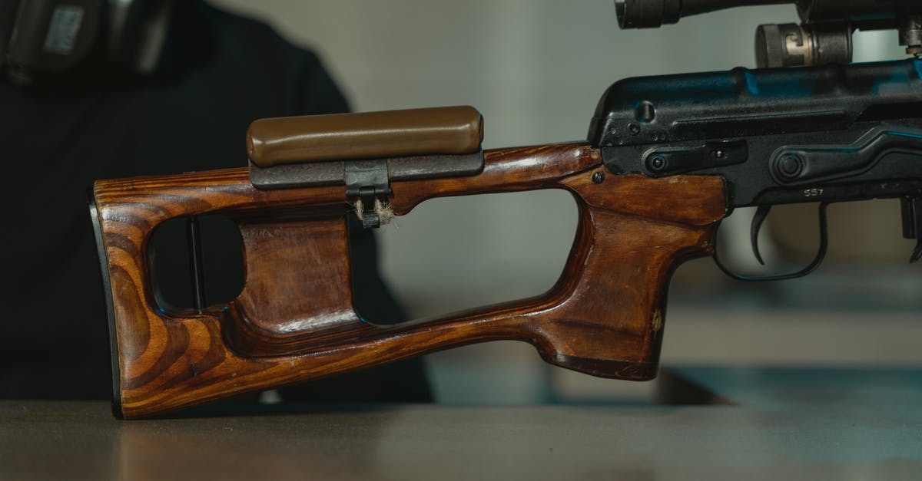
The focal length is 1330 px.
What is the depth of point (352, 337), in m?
0.666
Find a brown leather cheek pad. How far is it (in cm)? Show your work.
Location: (364, 136)
Edges: (246, 143), (482, 128)
Span in pixels = √((482 - 246)² + (143 - 128)²) = 236 px
Actual span ≈ 11.5 cm
Distance from the camera = focal length × actual span / span in pixels = 1330 × 11.5 / 236 = 64.8 cm
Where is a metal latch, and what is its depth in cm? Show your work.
Location: (368, 189)
Edges: (364, 160), (373, 228)
Span in pixels = √((373 - 364)² + (228 - 160)²) = 69 px
Actual span ≈ 3.3 cm
Distance from the camera = focal length × actual span / span in pixels = 1330 × 3.3 / 69 = 63.6 cm
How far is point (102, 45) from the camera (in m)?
0.918
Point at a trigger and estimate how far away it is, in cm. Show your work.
Location: (756, 229)
Edges: (755, 259), (761, 205)
Span in pixels = √((761 - 755)² + (259 - 205)²) = 54 px
Actual span ≈ 2.8 cm
Distance from the camera = focal length × actual span / span in pixels = 1330 × 2.8 / 54 = 69.0 cm
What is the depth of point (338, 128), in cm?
64.7
